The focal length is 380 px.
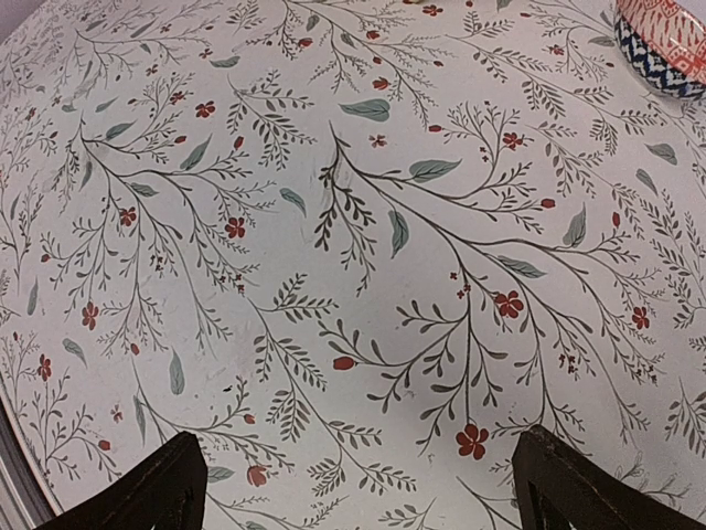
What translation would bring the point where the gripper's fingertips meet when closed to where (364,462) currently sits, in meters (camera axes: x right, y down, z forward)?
(0.004, 0.050, 0.082)

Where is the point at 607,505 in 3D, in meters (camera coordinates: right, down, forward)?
(0.049, 0.047, 0.051)

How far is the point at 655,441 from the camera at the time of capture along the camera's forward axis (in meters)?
0.158

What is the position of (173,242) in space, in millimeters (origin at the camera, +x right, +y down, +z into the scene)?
(-115, -13, 220)

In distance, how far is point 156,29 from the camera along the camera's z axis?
29.2 centimetres

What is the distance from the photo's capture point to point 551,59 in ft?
0.783

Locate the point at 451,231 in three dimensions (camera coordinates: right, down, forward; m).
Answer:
(0.054, -0.017, 0.206)

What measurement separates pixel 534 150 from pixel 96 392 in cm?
32.6

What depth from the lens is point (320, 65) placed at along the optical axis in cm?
25.0

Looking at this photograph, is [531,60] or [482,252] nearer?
[482,252]

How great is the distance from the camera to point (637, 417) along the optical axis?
0.164 meters

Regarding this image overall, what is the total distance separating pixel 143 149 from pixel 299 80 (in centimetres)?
12.8

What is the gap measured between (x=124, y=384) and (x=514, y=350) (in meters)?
0.231

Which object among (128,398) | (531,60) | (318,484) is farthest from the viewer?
(531,60)

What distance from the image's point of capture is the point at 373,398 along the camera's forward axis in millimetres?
184

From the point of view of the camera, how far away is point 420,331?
192mm

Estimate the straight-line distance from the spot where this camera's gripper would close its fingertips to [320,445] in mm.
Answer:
98

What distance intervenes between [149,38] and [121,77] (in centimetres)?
5.4

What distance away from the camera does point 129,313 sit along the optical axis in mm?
209

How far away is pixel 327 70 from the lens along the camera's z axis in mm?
248

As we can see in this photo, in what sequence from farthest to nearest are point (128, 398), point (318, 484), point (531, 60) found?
point (531, 60) > point (128, 398) > point (318, 484)

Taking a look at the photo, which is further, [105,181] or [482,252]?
[105,181]

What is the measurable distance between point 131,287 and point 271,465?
141 mm

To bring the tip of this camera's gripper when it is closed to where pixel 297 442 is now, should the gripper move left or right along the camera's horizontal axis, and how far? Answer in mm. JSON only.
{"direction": "left", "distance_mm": 31}

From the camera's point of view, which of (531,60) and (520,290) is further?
(531,60)

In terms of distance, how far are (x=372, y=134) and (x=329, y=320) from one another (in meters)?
0.119

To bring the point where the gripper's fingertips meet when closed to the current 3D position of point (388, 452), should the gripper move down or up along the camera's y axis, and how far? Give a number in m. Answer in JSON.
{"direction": "down", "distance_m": 0.045}
